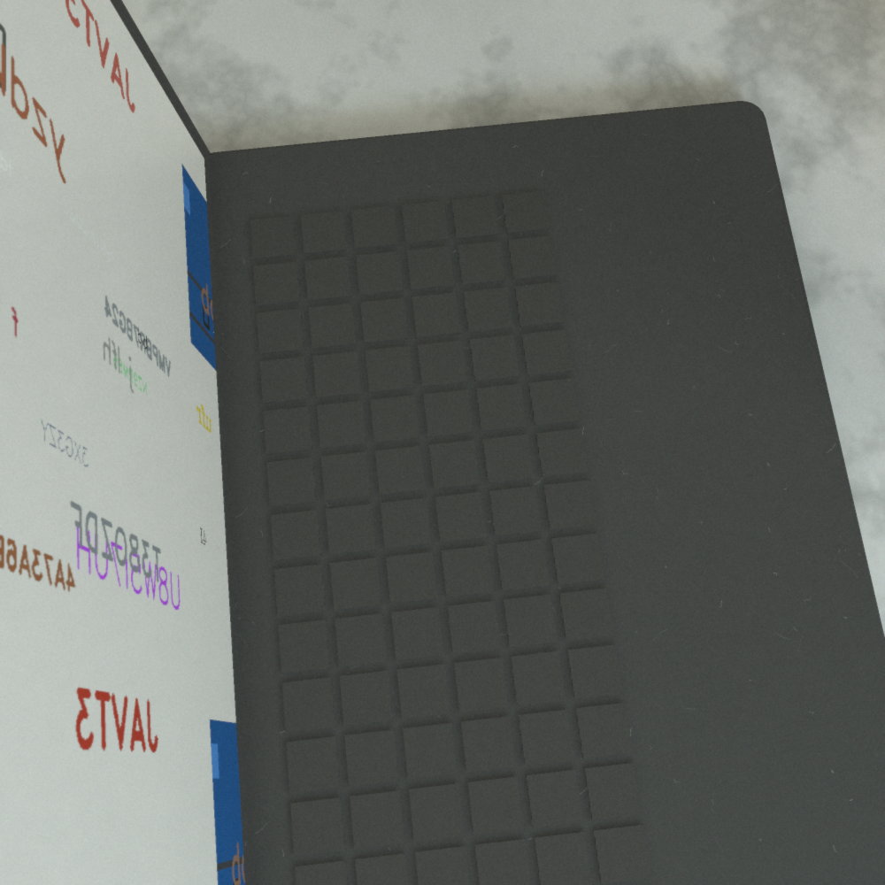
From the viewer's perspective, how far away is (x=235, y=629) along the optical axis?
37.0 centimetres

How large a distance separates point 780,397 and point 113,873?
0.882 ft

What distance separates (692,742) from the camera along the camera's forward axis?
360mm

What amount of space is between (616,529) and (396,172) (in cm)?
15.9

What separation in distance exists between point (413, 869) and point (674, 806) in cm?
8.5

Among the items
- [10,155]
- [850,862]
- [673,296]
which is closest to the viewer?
[10,155]

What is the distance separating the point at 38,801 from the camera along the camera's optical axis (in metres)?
0.21

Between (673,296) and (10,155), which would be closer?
(10,155)

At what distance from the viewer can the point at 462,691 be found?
0.36 meters

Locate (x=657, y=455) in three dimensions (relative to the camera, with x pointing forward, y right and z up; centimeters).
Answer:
(38.9, 7.5, -0.5)

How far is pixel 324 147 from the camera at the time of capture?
42.5 centimetres

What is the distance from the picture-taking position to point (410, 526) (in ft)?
1.25

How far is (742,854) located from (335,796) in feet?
0.43

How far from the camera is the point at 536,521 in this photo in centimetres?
38.0

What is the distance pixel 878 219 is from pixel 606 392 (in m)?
0.14

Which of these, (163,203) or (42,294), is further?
(163,203)

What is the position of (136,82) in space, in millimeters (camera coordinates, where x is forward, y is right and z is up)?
(344, -95, 112)

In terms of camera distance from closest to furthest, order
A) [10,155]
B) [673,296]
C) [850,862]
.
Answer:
[10,155] < [850,862] < [673,296]

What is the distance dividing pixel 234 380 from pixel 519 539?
0.382 ft

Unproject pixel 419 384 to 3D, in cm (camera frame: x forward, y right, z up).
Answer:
(39.6, -0.8, 2.1)

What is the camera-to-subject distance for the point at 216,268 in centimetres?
41.0

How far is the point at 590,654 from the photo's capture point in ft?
1.21

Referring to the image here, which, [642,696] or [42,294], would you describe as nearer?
[42,294]
